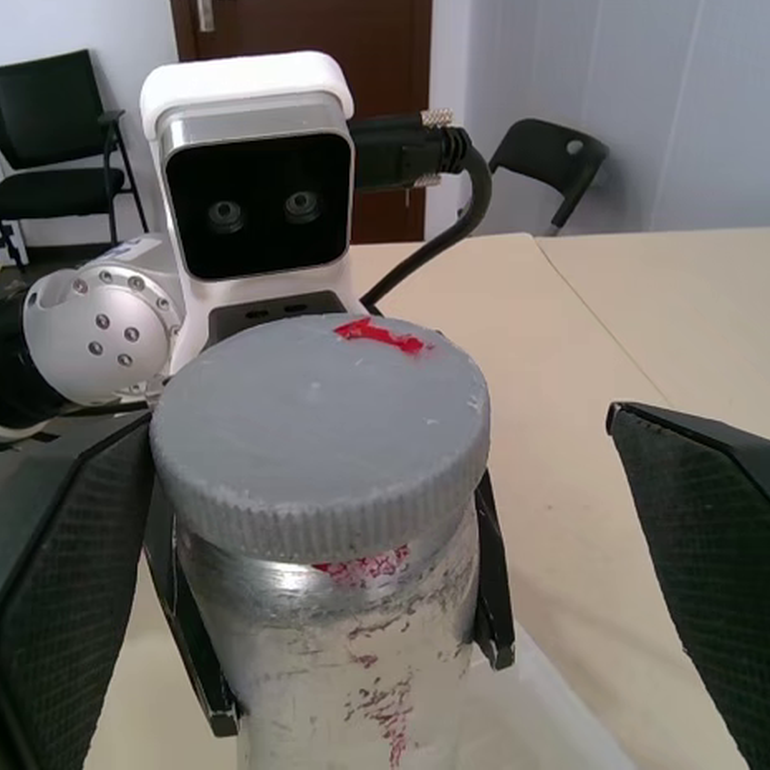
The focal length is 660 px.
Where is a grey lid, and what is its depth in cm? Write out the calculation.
Pixel: (310, 446)
Endpoints: (153, 450), (489, 427)
Size in pixels = √((489 − 153)² + (450 − 427)²) = 337 px
Physical size ≈ 4.4 cm
Distance from the camera = focal length × physical size / size in pixels = 660 × 4.4 / 337 = 8.6 cm
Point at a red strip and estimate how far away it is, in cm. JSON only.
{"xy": [358, 330], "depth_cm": 10.8}
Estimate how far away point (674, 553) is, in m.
0.084
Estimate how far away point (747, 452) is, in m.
0.074
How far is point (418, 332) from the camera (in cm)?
10.6
